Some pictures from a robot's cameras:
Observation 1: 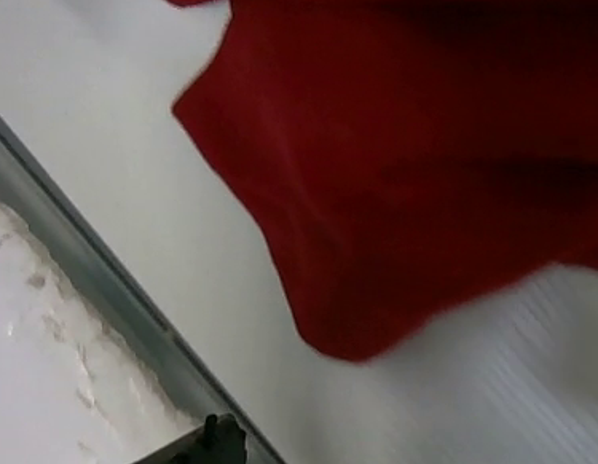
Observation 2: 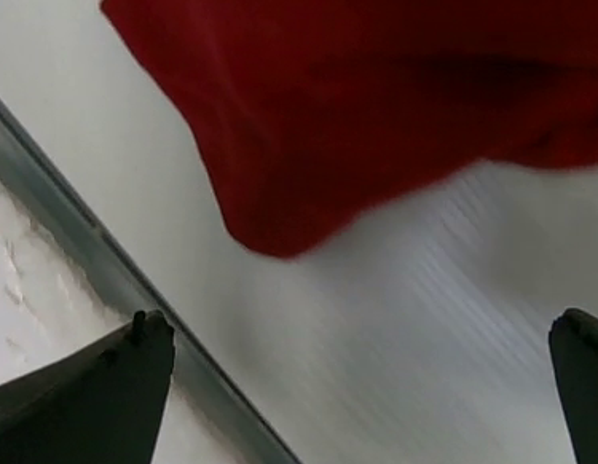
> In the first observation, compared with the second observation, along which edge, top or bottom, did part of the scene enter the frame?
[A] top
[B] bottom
A
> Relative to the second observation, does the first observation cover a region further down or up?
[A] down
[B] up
B
